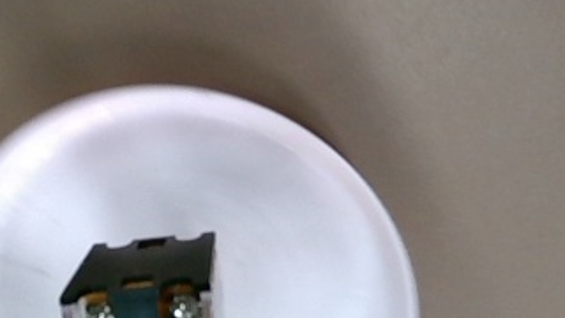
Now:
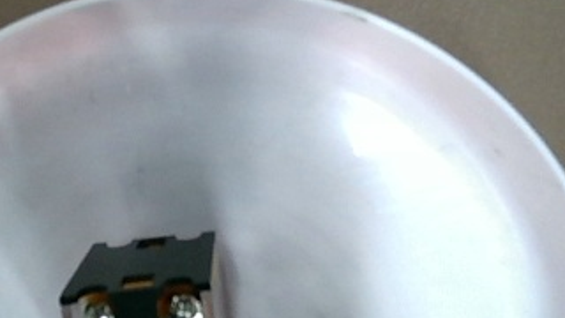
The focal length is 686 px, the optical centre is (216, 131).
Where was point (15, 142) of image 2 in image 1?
[41, 189]
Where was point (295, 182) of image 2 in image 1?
[203, 186]
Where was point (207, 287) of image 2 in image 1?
moved
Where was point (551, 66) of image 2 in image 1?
[347, 90]
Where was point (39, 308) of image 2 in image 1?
hidden
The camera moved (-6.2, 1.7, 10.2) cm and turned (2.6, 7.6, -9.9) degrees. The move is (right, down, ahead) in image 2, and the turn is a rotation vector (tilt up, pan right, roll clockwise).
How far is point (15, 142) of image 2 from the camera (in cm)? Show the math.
Match in image 1: (41, 189)
Lens distortion: small
Without the rotation = (41, 189) rotated by (-2.6, -7.6, 9.9) degrees = (-71, 183)
Shift in x = -71 - 15 = -86 px
Pixels from centre = -71 - 216 = -287 px
Depth = (focal length * move right - pixels from centre * move ahead) / shift = (686 * (-6.2) - (-287) * 10.2) / (-86) = (-4253.2 - (-2927.4)) / (-86) = -1325.8 / (-86) = 15.4 cm
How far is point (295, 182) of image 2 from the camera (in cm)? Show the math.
Match in image 1: (203, 186)
Lens distortion: small
Without the rotation = (203, 186) rotated by (-2.6, -7.6, 9.9) degrees = (99, 207)
Shift in x = 99 - 295 = -196 px
Pixels from centre = 99 - 216 = -117 px
Depth = (focal length * move right - pixels from centre * move ahead) / shift = (686 * (-6.2) - (-117) * 10.2) / (-196) = (-4253.2 - (-1193.4)) / (-196) = -3059.8 / (-196) = 15.6 cm
